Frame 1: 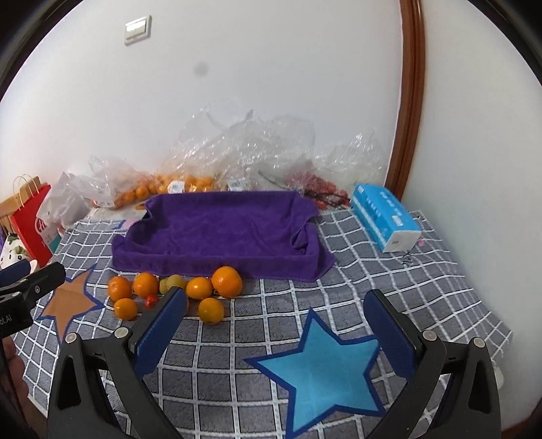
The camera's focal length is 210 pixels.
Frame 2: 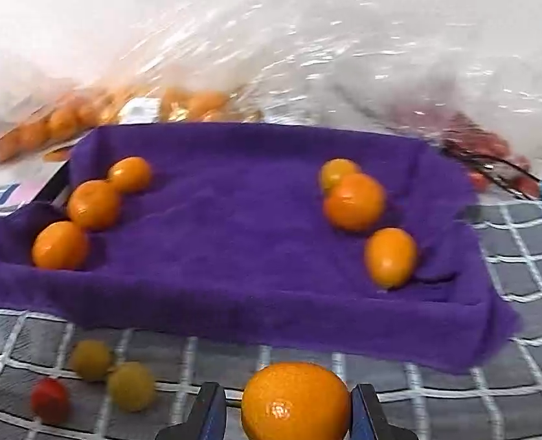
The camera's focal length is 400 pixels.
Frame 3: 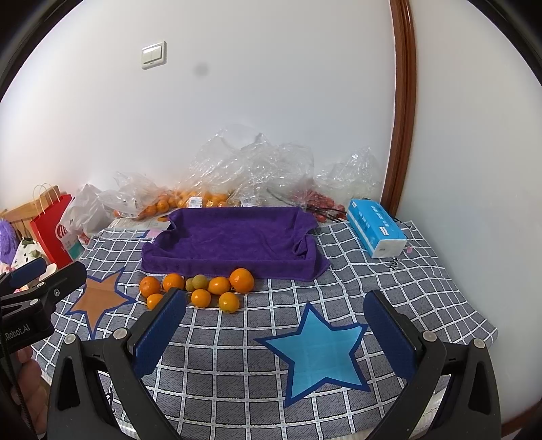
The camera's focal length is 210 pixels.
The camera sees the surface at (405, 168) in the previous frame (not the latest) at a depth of 33.7 centimetres.
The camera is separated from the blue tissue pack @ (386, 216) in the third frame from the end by 33.7 centimetres.
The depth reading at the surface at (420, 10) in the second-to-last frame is 40.8 centimetres.
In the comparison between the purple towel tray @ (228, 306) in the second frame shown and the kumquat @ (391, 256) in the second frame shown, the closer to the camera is the purple towel tray.
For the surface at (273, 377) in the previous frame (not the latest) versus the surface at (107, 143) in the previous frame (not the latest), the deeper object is the surface at (107, 143) in the previous frame (not the latest).
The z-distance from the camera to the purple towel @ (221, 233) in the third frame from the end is 37.9 centimetres.
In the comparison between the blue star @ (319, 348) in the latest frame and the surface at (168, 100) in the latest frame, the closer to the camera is the blue star @ (319, 348) in the latest frame.
